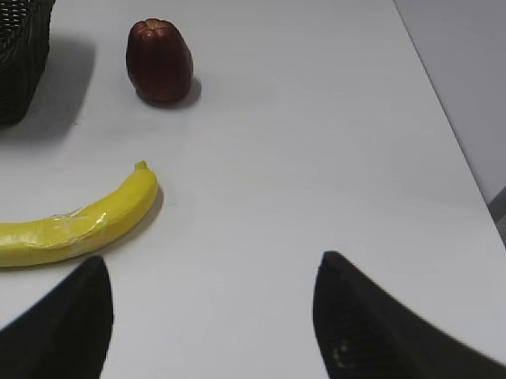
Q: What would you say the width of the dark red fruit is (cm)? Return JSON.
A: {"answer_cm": 7.1}
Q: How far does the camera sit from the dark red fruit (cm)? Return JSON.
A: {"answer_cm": 45.7}
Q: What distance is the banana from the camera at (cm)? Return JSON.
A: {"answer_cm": 36.0}
